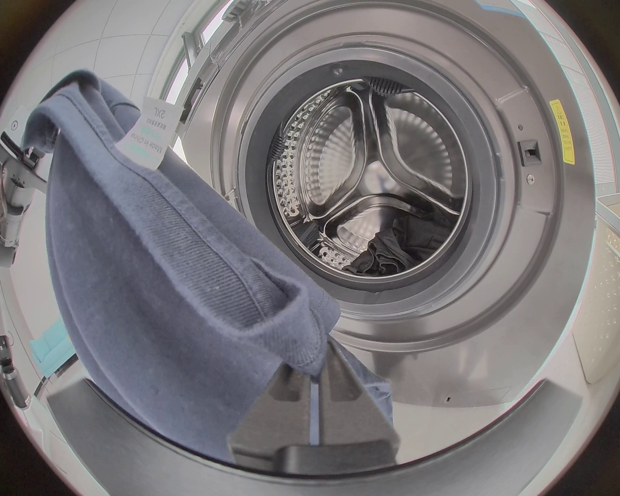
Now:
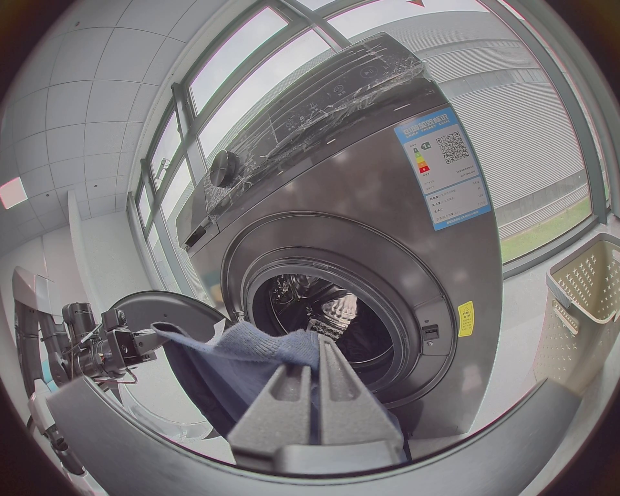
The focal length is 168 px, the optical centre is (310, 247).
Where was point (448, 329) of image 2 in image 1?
[547, 147]
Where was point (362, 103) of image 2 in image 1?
out of view
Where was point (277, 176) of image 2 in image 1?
out of view
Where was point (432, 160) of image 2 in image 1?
out of view
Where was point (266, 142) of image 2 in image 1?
out of view
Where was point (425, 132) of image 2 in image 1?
out of view
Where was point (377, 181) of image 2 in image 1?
out of view
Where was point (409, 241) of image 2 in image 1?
out of view
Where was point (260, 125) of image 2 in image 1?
out of view
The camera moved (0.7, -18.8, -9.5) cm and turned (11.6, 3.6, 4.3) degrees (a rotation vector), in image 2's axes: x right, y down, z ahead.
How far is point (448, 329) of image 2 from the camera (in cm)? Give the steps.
Same point in image 1: (547, 147)
Lens distortion: too large to triangulate
Depth by eye ≈ 16.3 cm
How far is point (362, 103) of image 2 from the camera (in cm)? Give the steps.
Same point in image 1: out of view, so can't triangulate
Depth by eye ≈ 13.0 cm
